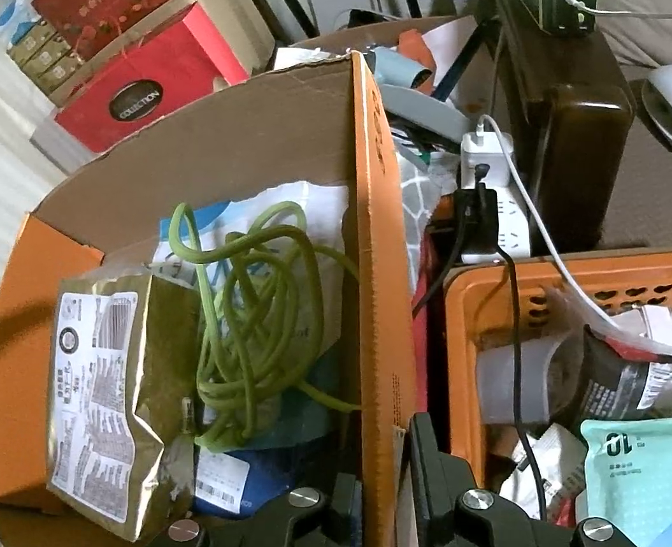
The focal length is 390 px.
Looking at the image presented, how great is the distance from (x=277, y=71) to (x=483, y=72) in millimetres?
431

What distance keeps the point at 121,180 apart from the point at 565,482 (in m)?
0.365

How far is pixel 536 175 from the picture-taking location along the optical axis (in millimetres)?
328

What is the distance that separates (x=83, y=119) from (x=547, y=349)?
2.564 feet

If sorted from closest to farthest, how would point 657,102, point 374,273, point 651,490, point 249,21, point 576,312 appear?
point 374,273 → point 651,490 → point 576,312 → point 657,102 → point 249,21

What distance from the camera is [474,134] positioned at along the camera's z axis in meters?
0.367

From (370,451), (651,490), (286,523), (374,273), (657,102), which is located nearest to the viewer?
(286,523)

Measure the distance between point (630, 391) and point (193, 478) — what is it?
248 mm

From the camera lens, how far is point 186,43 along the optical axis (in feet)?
1.636

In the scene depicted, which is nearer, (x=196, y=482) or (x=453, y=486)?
(x=453, y=486)

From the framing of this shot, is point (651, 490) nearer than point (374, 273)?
No

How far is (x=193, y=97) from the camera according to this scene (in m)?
0.598

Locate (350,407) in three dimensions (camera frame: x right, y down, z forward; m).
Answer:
(0.006, 0.061, 0.172)

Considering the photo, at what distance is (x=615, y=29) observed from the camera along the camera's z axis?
1.365ft

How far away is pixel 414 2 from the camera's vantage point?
733 mm

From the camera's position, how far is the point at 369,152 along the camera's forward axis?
0.137m

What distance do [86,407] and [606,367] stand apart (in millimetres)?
297

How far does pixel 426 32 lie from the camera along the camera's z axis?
22.37 inches

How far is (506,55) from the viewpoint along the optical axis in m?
0.447

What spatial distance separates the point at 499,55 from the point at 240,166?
43.1 centimetres

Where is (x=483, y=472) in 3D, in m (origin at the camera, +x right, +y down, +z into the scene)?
(0.101, 0.139, 0.235)

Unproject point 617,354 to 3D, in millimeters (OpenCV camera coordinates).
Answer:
(159, 42, 177)
